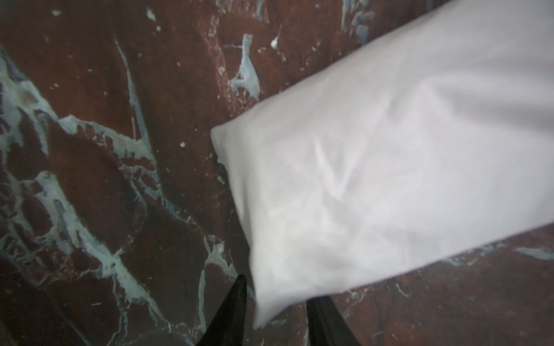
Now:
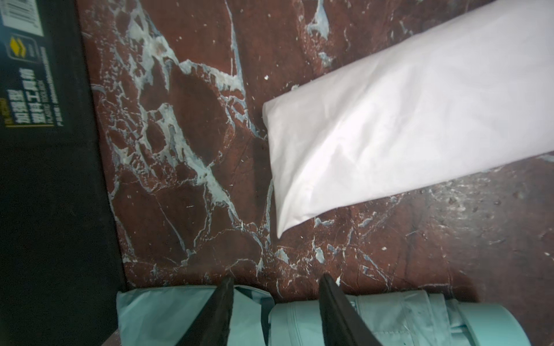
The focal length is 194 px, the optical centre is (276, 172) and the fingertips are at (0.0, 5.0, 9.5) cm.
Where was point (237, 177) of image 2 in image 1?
[157, 268]
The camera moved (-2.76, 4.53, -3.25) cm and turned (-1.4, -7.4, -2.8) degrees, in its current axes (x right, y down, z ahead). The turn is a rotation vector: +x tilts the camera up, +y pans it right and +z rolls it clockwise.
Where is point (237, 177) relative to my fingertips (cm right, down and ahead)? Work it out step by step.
Same point in image 1: (157, 268)
Lens distortion: small
With the camera's turn undone = (157, 268) rotated by (1.4, 7.4, 2.8) degrees = (186, 251)
Shift in y = 251 - 177 = 74 px
Pixels from centre = 251 - 172 = 79 px
Depth = (focal length · move down - pixels from centre · move ahead) / shift = (194 · 4.53 - 79 · (-3.25)) / 74 = (878.82 - (-256.75)) / 74 = 1135.57 / 74 = 15.3 cm
Right of the camera = (x - centre x) · depth / focal length = (237 - 276) · 15.3 / 194 = -3.1 cm
Down from the camera = (y - centre y) · depth / focal length = (177 - 172) · 15.3 / 194 = 0.4 cm
From the fingertips = (right, down, depth) - fingertips = (-3.1, 0.4, 15.3) - (0.0, 5.0, 9.5) = (-3.1, -4.6, 5.8) cm
Between the fingers? no
